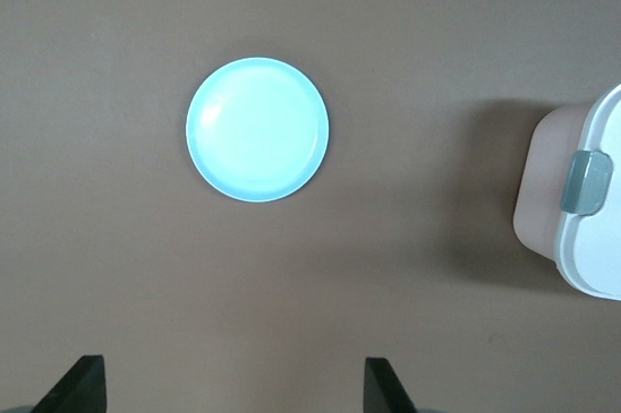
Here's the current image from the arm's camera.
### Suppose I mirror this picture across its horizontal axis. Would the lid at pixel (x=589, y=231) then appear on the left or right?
right

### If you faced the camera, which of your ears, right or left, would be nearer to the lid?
left

